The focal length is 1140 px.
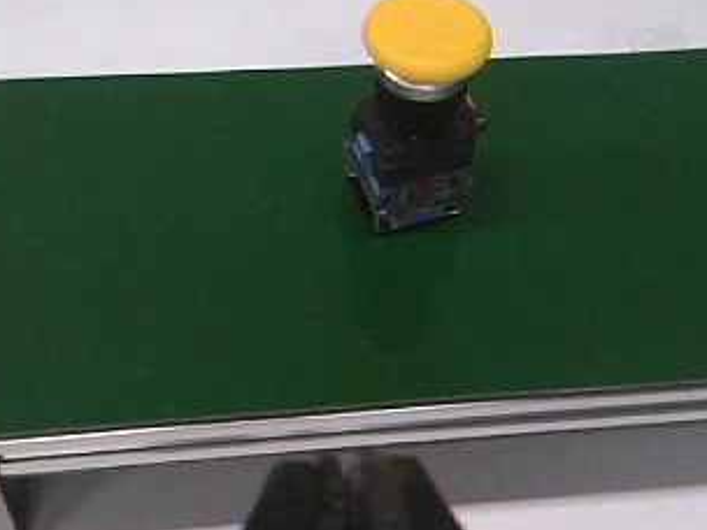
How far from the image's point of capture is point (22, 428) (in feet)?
1.07

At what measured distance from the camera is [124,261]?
36.8 cm

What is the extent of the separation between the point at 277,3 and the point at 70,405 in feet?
0.92

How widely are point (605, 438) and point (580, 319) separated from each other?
0.247 feet

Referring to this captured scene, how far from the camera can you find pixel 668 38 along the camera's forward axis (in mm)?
553

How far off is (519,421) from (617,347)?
1.53 inches

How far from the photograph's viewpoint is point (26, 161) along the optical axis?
0.39 metres

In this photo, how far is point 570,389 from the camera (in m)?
0.35

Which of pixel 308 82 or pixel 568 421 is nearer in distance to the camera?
pixel 568 421

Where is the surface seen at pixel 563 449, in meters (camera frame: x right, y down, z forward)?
(0.077, 0.067, 0.415)

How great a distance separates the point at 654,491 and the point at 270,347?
0.504ft

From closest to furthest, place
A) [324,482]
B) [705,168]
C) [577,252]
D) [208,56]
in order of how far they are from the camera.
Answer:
[324,482], [577,252], [705,168], [208,56]

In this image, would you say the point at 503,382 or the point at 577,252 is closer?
the point at 503,382

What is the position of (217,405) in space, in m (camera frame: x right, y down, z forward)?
(-0.040, 0.042, 0.337)

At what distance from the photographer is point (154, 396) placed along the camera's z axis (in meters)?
0.34

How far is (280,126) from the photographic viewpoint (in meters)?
0.41

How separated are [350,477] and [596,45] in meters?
0.47

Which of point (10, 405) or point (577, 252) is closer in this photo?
point (10, 405)

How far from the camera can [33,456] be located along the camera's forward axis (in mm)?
333

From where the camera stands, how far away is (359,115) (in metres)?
0.36

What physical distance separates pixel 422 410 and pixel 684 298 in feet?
0.32

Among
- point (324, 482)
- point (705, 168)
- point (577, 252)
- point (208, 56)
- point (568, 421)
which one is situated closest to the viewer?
point (324, 482)

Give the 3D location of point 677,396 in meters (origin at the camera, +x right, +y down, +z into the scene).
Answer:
(0.100, 0.040, 0.353)
